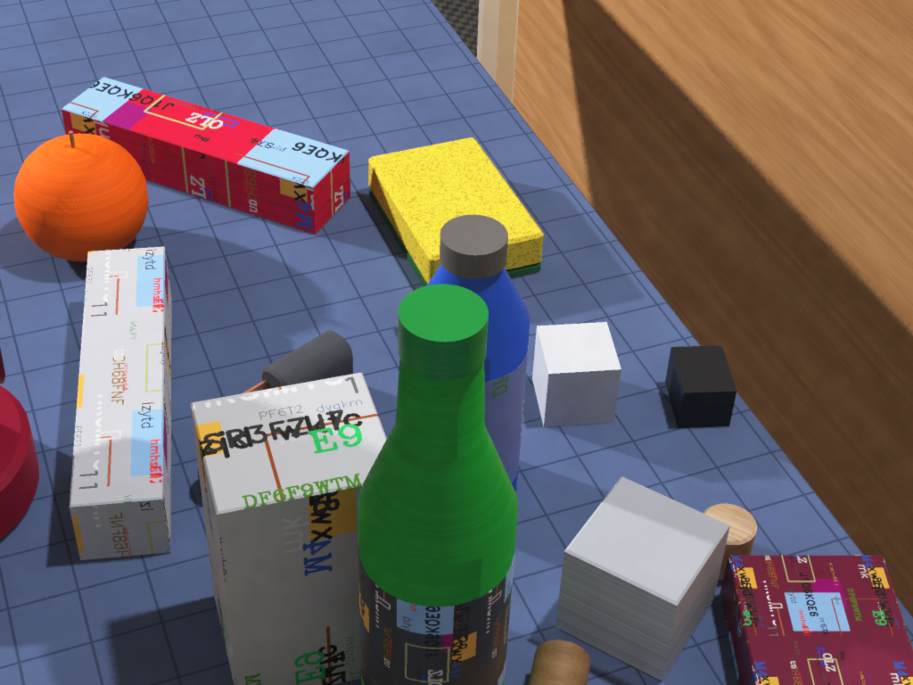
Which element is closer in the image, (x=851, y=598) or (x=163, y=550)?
(x=851, y=598)

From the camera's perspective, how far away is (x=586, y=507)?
2.411 feet

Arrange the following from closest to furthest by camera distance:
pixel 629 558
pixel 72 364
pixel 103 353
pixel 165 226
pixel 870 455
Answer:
pixel 629 558
pixel 103 353
pixel 72 364
pixel 165 226
pixel 870 455

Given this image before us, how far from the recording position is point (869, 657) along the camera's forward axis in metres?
0.634

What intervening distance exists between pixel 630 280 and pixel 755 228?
42.7 centimetres

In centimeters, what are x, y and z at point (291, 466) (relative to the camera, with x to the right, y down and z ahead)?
(-6.5, 4.9, 57.8)

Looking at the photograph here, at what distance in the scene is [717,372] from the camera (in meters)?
0.776

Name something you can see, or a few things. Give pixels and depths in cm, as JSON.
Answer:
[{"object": "cube", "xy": [576, 374], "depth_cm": 75.6}]

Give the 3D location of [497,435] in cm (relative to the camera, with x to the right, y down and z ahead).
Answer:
(1.9, 4.4, 69.1)

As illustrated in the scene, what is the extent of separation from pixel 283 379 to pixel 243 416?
0.153 m

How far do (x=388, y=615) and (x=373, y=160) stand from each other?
0.421m

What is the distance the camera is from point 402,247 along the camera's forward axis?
2.910 feet

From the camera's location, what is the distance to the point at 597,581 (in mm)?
641

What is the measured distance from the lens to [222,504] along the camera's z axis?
56.2 cm

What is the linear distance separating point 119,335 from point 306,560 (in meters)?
0.228

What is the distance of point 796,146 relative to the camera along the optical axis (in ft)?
3.865

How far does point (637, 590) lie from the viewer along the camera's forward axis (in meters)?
0.629

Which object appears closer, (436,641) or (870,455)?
(436,641)
